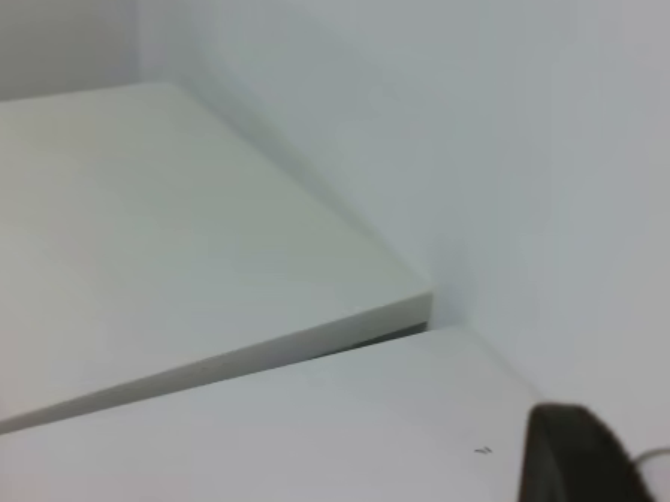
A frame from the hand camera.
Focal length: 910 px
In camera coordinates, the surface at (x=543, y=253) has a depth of 646mm.
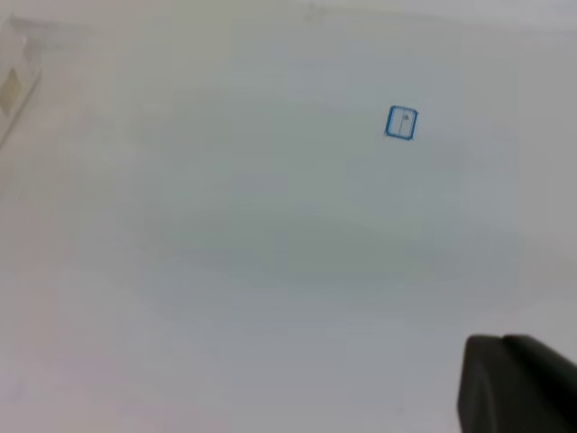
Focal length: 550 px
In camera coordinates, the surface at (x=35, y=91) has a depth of 494mm.
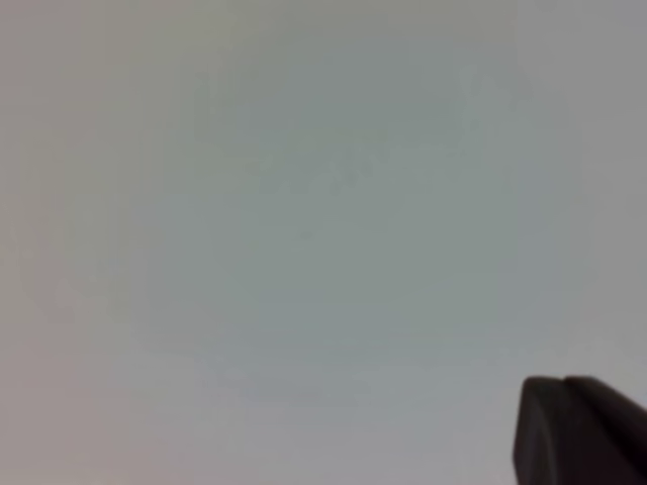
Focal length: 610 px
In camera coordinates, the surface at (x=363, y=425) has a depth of 570mm.
